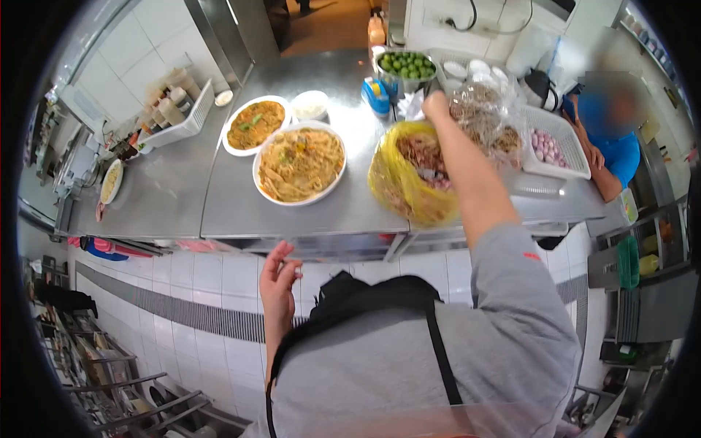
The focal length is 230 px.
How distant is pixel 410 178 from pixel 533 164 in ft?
1.27

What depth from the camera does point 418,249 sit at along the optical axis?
1.15m

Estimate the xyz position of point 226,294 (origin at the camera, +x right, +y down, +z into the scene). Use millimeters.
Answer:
(-938, 544, 1291)

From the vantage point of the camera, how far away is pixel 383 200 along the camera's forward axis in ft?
1.58

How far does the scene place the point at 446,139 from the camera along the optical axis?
36.2 cm

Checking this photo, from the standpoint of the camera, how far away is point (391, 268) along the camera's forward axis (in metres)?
1.34

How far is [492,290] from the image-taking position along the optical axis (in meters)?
0.18

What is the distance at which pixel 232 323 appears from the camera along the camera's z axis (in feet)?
4.11

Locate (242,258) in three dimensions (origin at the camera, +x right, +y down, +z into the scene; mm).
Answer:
(-852, 299, 1423)

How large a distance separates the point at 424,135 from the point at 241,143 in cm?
49.9

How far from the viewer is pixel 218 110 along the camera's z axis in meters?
0.64

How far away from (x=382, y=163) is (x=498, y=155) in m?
0.28

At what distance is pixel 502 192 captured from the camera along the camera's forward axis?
254 millimetres

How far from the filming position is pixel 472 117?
1.328 ft

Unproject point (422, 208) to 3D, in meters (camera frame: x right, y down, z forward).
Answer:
(0.122, -0.015, 0.439)
